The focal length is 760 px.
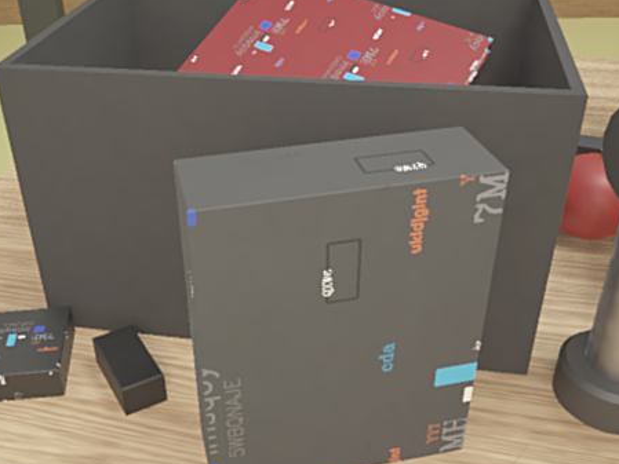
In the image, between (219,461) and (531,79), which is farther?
(531,79)

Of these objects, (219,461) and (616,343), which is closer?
(219,461)

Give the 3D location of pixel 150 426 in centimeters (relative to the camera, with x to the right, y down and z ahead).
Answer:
(-11.1, 13.6, 52.7)

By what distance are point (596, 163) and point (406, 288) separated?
0.36 m

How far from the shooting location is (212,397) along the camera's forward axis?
1.411ft

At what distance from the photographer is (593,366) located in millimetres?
530

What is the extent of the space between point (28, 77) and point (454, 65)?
1.008 ft

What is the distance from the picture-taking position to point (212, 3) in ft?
2.36

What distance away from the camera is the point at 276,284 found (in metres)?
0.40

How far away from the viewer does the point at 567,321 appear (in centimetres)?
63.2

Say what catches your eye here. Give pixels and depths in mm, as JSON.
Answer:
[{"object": "block", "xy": [130, 369], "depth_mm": 536}, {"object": "box", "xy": [3, 357], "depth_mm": 547}]

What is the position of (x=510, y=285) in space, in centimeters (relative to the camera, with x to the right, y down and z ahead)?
(13.9, 3.7, 53.6)

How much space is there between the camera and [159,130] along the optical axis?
0.51 meters

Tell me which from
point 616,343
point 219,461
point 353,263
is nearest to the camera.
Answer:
point 353,263

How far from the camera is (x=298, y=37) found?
0.61 m

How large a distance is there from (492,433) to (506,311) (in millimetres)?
85

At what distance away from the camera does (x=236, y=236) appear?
1.243ft

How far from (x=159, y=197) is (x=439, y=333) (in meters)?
0.22
